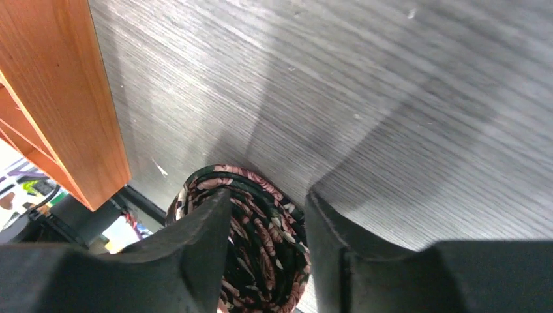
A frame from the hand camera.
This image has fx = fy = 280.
How far is the surface at (499, 182) from me, looking through this camera?
1) 3.6 inches 2) 1.1 inches 3) 2.0 inches 4) 0.6 inches
1
i need the depth for the surface at (464, 181)
1) 3.8 inches 2) 10.2 inches 3) 6.2 inches 4) 16.6 inches
1
Depth ordering question: the surface at (529, 81) in front of the surface at (292, 38) relative to the camera?
1) No 2) Yes
2
I need to know if the surface at (343, 23) is closer than 6.4 inches to the camera.
1) No 2) Yes
2
Please estimate how far the surface at (292, 38) lies from the surface at (343, 23). Report lengths in inches.
0.7 inches
How far is the surface at (529, 81) from the surface at (169, 156)?
1) 8.0 inches 2) 5.0 inches
1
